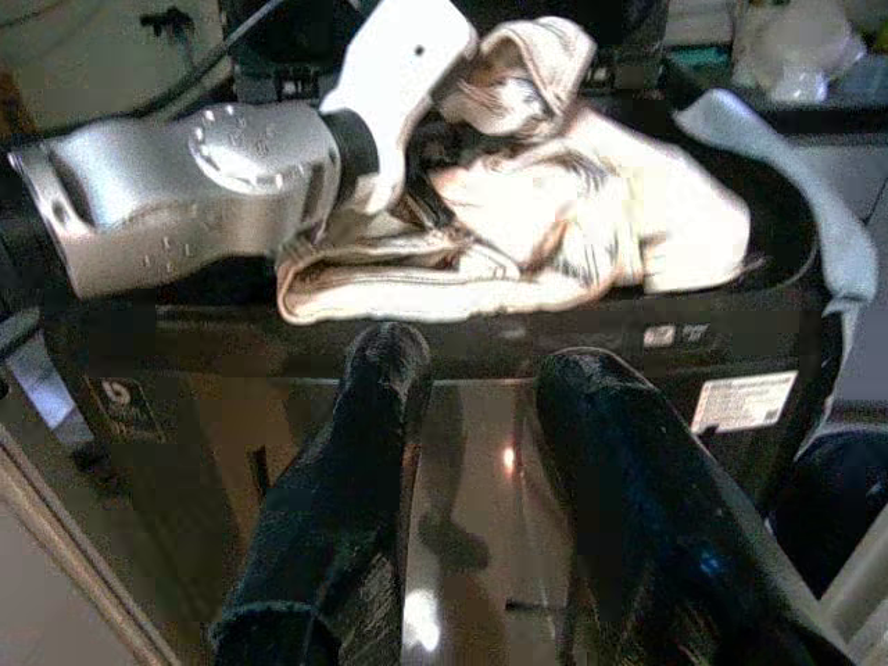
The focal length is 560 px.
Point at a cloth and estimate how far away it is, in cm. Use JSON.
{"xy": [544, 208], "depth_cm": 30.9}
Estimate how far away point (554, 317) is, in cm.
31.8
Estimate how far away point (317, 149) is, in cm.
24.9
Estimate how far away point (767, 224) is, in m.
0.367
